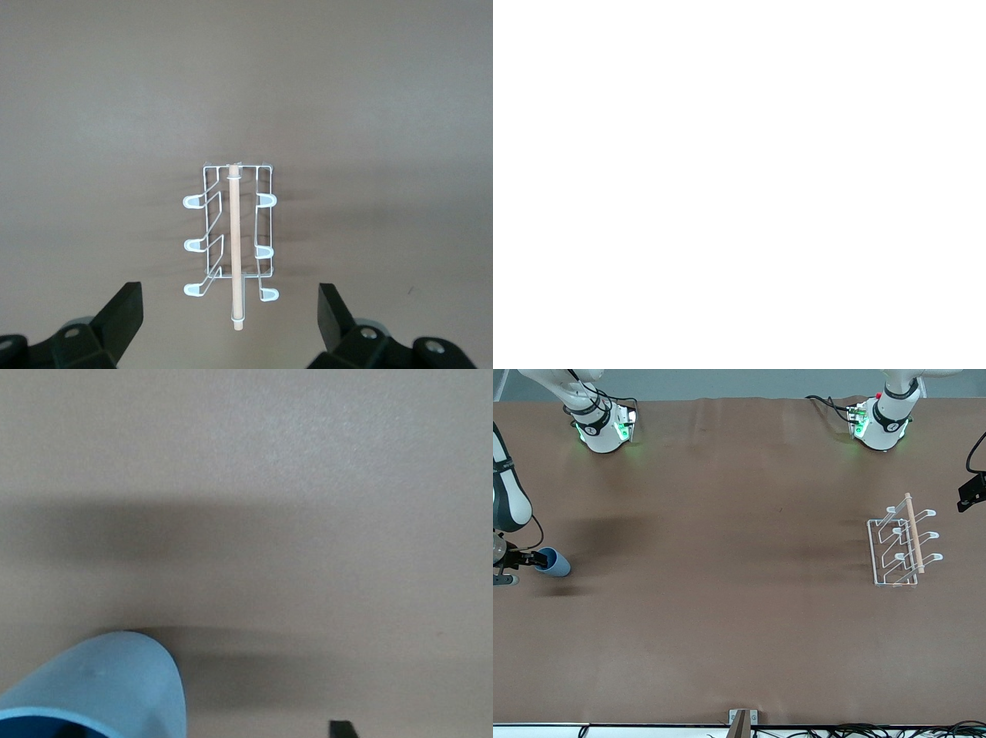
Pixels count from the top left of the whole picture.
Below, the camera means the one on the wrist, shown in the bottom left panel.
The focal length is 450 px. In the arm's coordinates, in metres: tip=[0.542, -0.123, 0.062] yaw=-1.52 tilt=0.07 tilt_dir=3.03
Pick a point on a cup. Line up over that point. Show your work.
Cup: pixel (113, 696)
Spot straight below the gripper: (215, 670)
Offset right in the image ≈ -0.030 m
Offset up in the image ≈ 0.023 m, after correcting for the viewing angle (in raw pixels, the point is below the landing spot)
Image right, in the arm's axes = (cos(yaw), sin(yaw)) = (cos(-1.52), sin(-1.52)) = (0.051, -0.999)
Image up, in the arm's axes = (-sin(yaw), cos(yaw)) = (0.999, 0.051)
Move = offset right * image right + offset up * image up = -0.030 * (0.051, -0.999) + 0.023 * (0.999, 0.051) = (0.021, 0.031) m
New position = tip + move = (0.542, -0.123) + (0.021, 0.031) = (0.563, -0.092) m
Length of the move = sqrt(0.021^2 + 0.031^2) = 0.037 m
Lined up already (within 0.02 m)? 0.037 >= 0.02, so no
